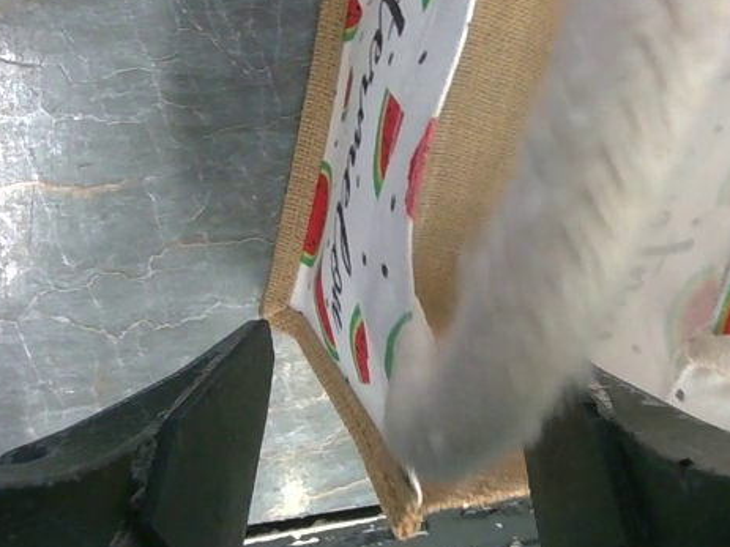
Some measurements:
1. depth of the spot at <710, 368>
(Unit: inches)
About 8.5 inches from the camera.
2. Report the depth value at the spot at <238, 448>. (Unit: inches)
Close to 4.8 inches.
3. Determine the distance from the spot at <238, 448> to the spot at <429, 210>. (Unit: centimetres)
Looks like 20.3 centimetres.
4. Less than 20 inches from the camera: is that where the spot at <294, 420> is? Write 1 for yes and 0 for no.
1
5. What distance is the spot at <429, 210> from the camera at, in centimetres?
Approximately 30.4 centimetres.
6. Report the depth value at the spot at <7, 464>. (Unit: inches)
About 3.0 inches from the camera.
